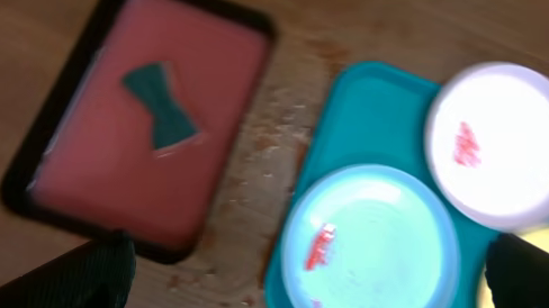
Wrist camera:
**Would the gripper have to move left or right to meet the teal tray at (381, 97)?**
My answer: right.

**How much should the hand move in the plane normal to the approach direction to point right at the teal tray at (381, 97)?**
Move the gripper 0.08 metres to the right and 0.09 metres down.

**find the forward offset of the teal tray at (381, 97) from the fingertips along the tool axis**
Roughly 0.33 metres ahead of the tips.

